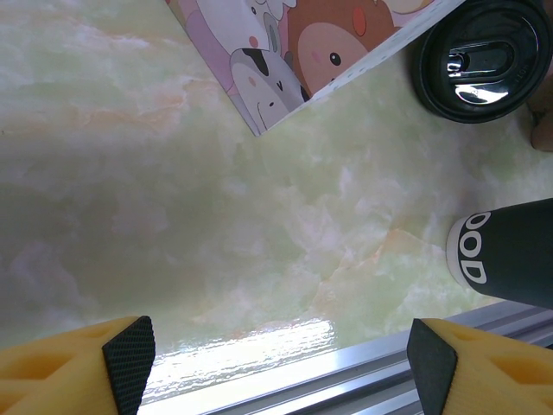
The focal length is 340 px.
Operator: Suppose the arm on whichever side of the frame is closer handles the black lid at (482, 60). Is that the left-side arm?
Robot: no
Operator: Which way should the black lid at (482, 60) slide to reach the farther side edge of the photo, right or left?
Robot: left
